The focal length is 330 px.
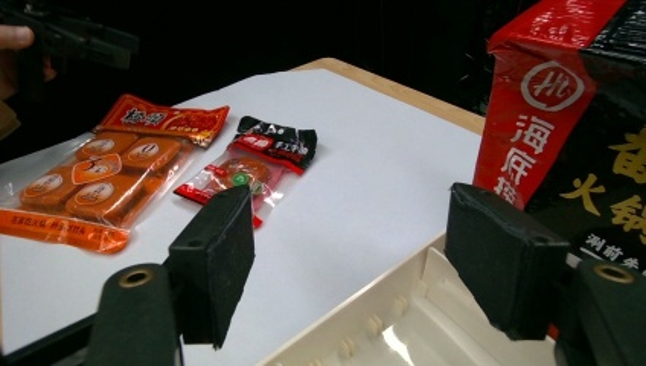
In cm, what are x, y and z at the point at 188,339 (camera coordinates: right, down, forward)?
(-2.9, 3.4, 7.1)

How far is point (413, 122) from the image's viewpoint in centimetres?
45.4

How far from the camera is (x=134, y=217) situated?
1.120 ft

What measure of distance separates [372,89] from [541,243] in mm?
521

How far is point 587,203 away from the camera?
6.08 inches

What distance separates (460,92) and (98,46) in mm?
1583

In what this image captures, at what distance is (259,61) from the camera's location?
4.617ft

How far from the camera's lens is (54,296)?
10.99 inches

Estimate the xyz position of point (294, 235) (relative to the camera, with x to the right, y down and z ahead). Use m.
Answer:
(-0.026, 0.050, 0.315)

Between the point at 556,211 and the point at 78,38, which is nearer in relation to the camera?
the point at 556,211

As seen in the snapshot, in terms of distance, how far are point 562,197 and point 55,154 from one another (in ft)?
1.820

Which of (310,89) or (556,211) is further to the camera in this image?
(310,89)

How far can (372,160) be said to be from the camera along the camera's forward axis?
39.5 centimetres

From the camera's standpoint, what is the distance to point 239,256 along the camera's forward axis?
3.31 inches

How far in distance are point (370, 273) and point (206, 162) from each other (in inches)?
9.81

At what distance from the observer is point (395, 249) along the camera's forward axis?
29.7 cm

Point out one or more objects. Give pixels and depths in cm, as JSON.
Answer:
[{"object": "bag", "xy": [547, 98], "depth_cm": 16.2}]
